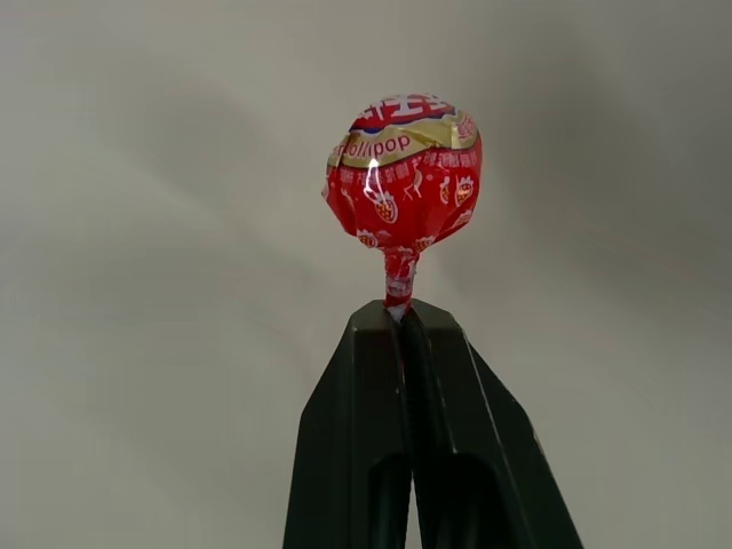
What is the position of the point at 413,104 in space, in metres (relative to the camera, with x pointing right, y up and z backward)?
(0.009, 0.031, -0.083)

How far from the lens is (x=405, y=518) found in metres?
0.062

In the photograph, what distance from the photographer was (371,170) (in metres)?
0.081

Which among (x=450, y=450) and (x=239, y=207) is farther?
(x=239, y=207)

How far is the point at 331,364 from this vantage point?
0.075 metres

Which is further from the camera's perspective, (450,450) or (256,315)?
(256,315)

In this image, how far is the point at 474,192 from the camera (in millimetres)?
83

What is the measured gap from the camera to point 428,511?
6.6 centimetres

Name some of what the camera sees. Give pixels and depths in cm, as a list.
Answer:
- red wrapper [404,172]: 7.9 cm

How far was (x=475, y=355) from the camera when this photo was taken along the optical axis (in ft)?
0.242

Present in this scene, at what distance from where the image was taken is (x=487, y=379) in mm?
69

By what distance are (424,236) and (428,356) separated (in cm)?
2.2

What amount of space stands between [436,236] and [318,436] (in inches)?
1.62

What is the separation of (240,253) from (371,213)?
69mm

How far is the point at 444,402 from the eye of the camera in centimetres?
6.5

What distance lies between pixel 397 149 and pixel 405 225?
0.014 meters

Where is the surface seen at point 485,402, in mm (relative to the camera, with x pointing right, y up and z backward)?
(17, -18, -66)
